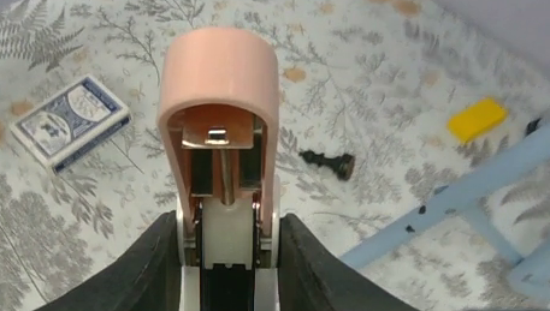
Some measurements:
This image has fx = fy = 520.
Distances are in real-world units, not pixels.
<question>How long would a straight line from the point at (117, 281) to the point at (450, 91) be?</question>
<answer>47.6 centimetres</answer>
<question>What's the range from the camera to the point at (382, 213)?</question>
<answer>43.5 centimetres</answer>
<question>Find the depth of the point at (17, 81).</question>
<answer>49.7 centimetres</answer>
